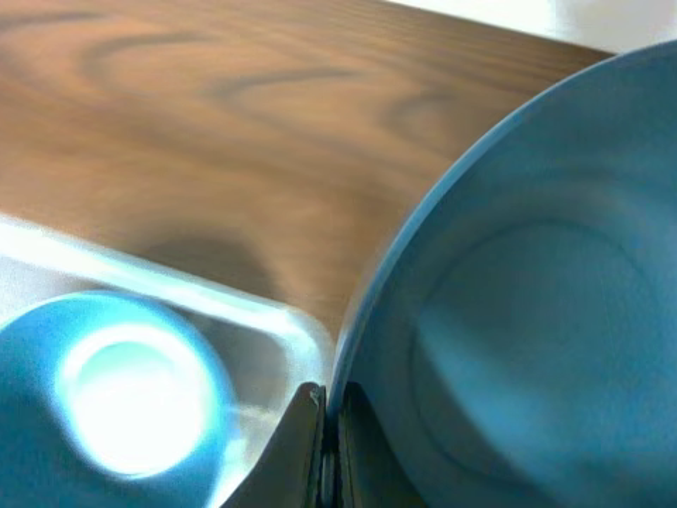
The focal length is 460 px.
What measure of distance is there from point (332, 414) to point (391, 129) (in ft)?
0.98

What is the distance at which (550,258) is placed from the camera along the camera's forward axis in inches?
5.51

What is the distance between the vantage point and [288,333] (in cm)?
33.8

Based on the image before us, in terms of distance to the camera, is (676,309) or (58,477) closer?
(676,309)

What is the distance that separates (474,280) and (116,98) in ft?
1.07

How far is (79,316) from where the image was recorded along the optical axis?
0.925 feet

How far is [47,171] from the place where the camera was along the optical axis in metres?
0.34

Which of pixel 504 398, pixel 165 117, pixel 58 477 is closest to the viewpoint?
pixel 504 398

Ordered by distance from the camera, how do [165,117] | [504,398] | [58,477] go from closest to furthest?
[504,398] → [58,477] → [165,117]

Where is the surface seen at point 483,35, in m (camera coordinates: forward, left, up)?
(0.355, -0.112, 0.169)

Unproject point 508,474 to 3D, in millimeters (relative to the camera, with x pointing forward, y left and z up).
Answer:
(141, -52, -68)

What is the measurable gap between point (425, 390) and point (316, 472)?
7.0cm

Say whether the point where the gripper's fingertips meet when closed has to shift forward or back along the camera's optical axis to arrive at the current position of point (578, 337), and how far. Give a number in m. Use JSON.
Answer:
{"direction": "forward", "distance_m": 0.049}

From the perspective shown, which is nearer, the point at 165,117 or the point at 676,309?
the point at 676,309

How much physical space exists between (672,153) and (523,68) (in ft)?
0.84

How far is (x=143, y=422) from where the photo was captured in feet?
1.02

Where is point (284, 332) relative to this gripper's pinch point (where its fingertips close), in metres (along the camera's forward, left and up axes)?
(0.243, 0.037, -0.023)

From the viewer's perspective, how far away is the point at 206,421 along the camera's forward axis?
0.31 m

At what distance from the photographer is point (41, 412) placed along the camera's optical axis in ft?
0.94

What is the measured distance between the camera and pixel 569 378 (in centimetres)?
14.5

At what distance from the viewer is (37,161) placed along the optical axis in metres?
0.34

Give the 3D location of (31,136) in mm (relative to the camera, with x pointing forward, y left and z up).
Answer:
(344, 237, 91)

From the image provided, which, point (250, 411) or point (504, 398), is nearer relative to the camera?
point (504, 398)

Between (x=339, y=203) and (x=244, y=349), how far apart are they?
0.423 feet

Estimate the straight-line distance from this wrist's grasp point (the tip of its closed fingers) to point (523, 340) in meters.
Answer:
0.08

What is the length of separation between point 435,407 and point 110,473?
0.892 feet

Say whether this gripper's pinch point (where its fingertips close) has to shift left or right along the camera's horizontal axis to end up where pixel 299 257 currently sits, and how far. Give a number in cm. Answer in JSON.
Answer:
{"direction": "left", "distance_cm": 2.6}
